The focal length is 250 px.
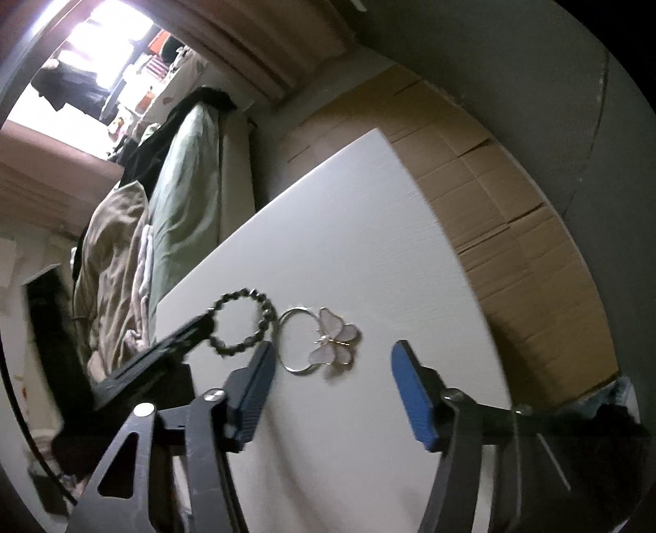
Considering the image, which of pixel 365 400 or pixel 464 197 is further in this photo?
pixel 464 197

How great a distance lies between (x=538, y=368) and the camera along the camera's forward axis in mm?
383

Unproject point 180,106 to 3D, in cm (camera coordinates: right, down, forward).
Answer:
(-67.9, -79.0, 78.0)

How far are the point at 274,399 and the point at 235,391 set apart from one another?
12.8 centimetres

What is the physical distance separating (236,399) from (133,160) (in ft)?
4.271

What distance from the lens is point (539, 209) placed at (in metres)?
0.444

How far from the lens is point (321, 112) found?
3.219 ft

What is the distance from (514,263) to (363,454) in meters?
0.539

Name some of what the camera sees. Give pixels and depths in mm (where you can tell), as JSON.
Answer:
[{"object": "silver ring hoop", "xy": [295, 342]}, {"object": "pink butterfly charm", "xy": [334, 338], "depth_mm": 168}]

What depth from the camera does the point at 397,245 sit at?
0.160 meters

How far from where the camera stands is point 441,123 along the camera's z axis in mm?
643

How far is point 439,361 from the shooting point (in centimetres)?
12.8

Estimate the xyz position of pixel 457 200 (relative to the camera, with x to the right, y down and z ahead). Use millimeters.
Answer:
(326, -211, 574)

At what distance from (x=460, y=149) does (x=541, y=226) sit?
1.054ft

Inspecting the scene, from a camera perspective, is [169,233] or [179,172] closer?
[169,233]

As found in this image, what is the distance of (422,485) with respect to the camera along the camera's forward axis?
11.0cm

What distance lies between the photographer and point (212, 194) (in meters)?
0.672

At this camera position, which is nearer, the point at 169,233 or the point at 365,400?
the point at 365,400
